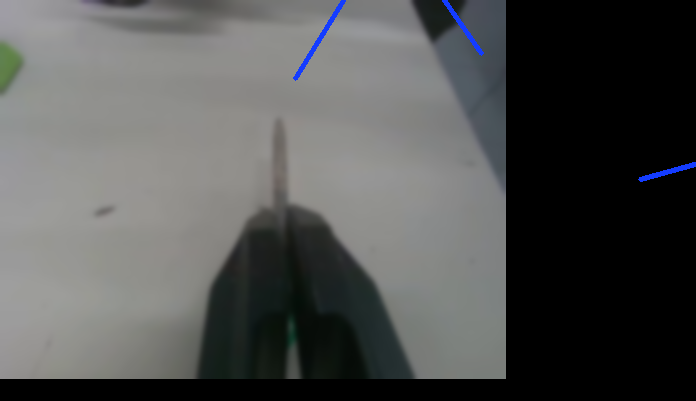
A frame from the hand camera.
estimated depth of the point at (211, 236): 112 millimetres
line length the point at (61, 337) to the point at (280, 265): 73 millimetres
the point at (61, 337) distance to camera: 92 millimetres
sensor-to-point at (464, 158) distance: 140 millimetres
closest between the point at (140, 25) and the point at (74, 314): The point at (74, 314)
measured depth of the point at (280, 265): 67 millimetres
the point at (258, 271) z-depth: 64 millimetres
